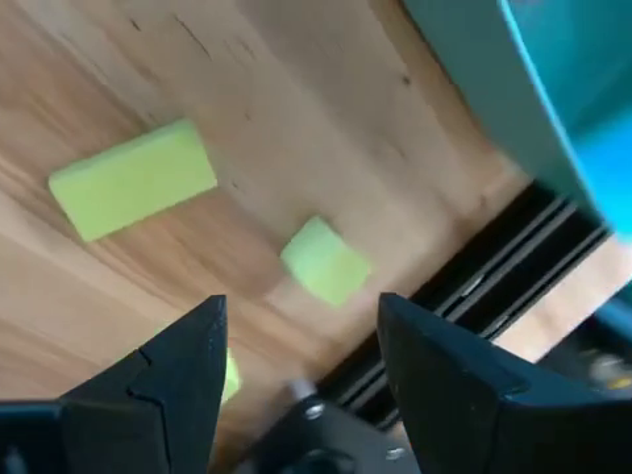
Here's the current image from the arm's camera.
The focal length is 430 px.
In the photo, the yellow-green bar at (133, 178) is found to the left of the gripper.
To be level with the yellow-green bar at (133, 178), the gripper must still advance 2.9 inches.
